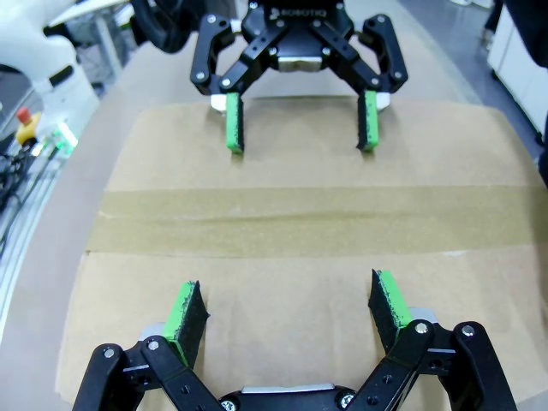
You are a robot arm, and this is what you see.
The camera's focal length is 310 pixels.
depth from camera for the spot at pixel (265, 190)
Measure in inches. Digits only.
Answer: 8.3
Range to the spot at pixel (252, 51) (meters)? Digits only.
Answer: 0.204
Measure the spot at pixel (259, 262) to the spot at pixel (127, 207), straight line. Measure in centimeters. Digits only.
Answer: 11.3
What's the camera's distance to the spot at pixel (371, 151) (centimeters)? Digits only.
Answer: 22.0
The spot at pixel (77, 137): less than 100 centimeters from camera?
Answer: Yes.
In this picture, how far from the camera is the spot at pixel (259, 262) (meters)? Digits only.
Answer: 0.177
